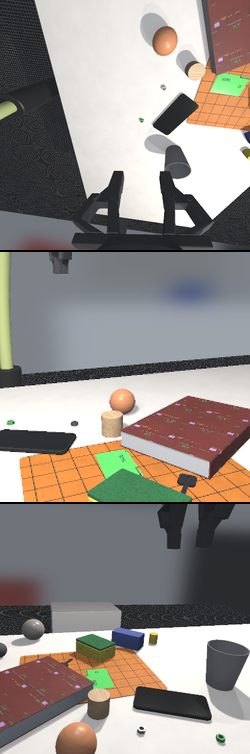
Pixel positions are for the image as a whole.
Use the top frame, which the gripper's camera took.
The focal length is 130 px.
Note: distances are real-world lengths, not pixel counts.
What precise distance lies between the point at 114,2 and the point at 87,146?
47.7cm

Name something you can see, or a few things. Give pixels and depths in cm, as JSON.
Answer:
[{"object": "cylinder", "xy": [194, 70], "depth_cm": 28.5}, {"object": "cup", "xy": [176, 157], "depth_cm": 40.9}, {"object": "card", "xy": [229, 84], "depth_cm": 31.8}, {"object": "ball", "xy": [165, 40], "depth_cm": 25.3}, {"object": "nut", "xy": [163, 86], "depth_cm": 35.3}, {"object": "phone", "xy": [175, 114], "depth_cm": 39.2}]

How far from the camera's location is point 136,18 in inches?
11.34

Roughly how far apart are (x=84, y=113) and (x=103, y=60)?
19.6 cm

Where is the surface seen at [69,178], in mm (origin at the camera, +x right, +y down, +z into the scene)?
(-1035, 1012, 2530)

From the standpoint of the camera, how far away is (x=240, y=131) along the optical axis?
38.9 cm

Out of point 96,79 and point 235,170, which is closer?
point 96,79

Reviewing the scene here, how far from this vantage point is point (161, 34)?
0.253 m

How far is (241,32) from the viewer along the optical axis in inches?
9.30

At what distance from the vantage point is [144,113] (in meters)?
0.422

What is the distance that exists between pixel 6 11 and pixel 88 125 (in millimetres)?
1428

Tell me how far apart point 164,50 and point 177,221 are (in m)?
1.064

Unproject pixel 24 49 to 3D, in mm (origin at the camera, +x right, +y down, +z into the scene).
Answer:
(-939, -718, 1310)

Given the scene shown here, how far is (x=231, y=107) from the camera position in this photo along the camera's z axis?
0.352m

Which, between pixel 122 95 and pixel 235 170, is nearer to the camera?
pixel 122 95

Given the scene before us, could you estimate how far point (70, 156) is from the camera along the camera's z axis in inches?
84.26

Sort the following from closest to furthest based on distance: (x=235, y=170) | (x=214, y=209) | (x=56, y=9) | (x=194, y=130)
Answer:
(x=56, y=9) < (x=194, y=130) < (x=235, y=170) < (x=214, y=209)

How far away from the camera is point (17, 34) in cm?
124.3
